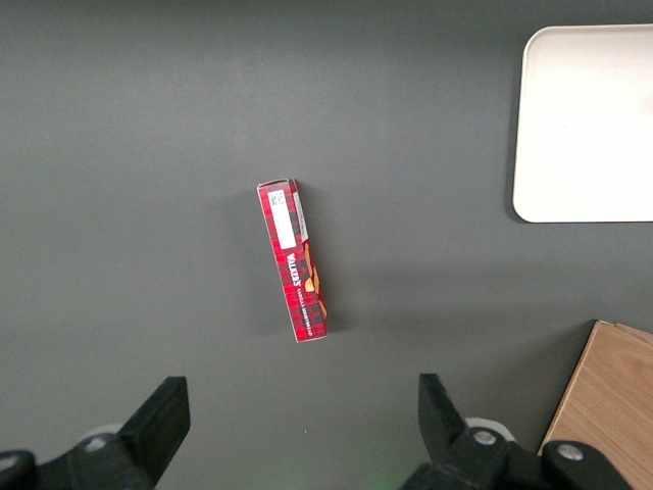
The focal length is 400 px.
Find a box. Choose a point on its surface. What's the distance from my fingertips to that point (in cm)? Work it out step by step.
Where the fingertips would meet: at (299, 377), depth ≈ 16.3 cm
Box: at (278, 194), depth ≈ 50.0 cm
Forward = object depth − fingertip depth = 50.0 − 16.3 = 33.7 cm
Right of the fingertips ≈ -5.3 cm
Down from the fingertips ≈ -12.3 cm
Distance = √(forward² + right² + down²) = √(33.7² + (-5.3)² + (-12.3)²) = 36.3 cm
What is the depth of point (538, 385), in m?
0.632
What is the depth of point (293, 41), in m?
0.544
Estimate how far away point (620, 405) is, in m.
0.520
